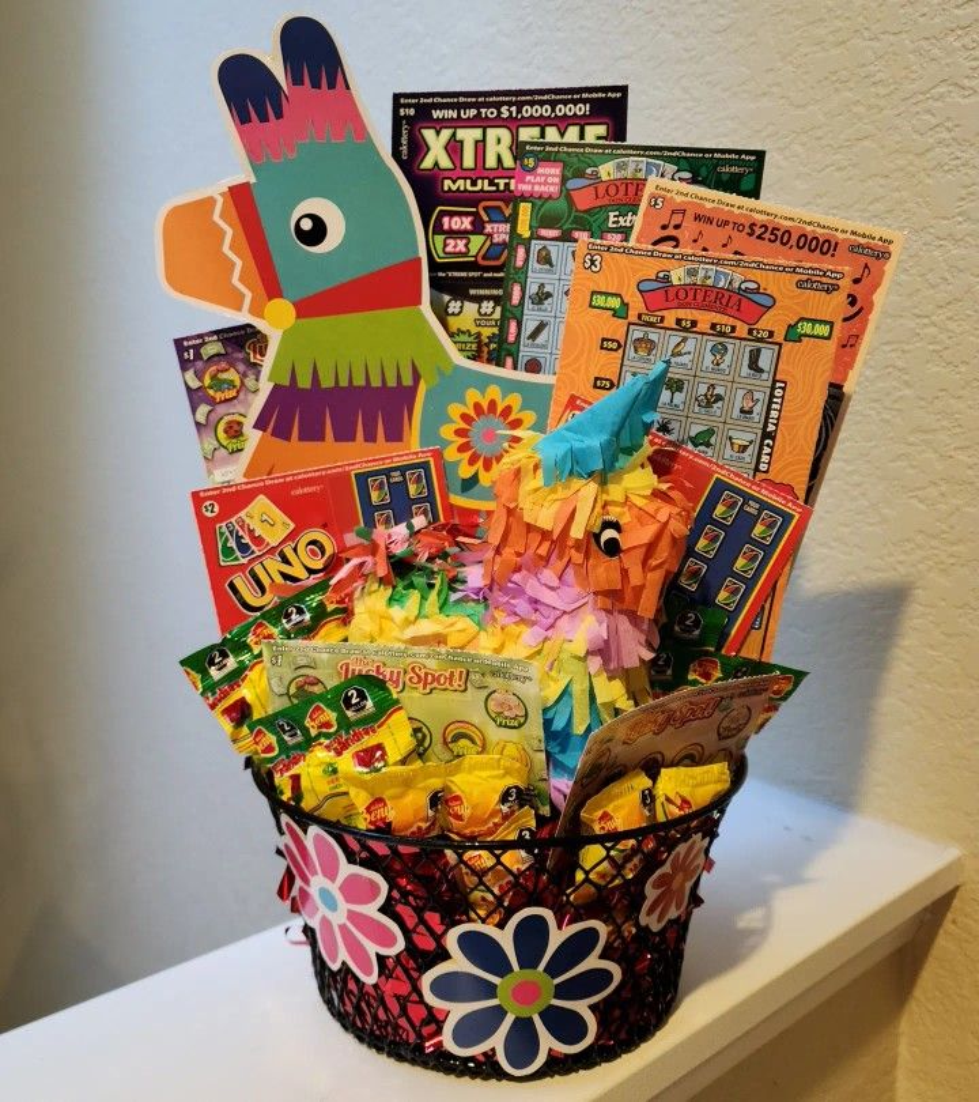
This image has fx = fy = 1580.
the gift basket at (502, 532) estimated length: 37.0 centimeters
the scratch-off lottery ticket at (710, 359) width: 11.2 centimeters
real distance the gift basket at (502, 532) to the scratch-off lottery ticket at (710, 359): 12.1 centimeters
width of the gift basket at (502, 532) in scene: 23.0 centimeters
